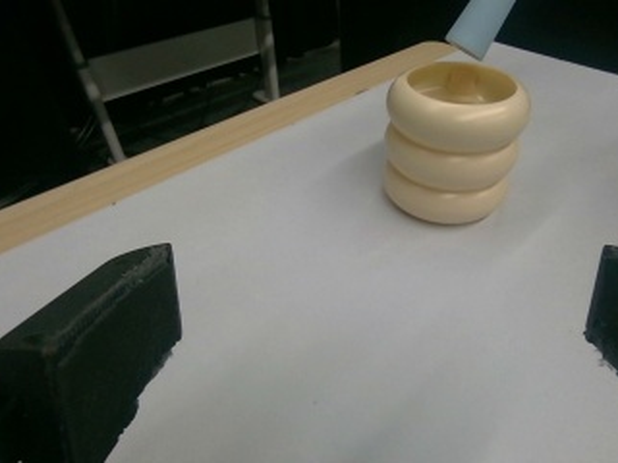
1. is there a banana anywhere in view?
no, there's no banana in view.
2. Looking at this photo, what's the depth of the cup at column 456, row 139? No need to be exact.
11 inches.
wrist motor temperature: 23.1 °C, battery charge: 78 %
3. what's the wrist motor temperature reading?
the wrist motor temperature is 23.1 °c.
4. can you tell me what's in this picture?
a cream-colored ringed pot sits on a white table with a light blue object just above it, while two dark gripper fingers show at the sides and the background is dark.
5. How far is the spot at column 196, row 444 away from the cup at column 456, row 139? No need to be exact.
9 inches.
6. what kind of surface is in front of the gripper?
it's a plain white tabletop with a light wooden edge.
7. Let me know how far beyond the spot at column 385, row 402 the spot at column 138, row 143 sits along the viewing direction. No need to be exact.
63 inches.
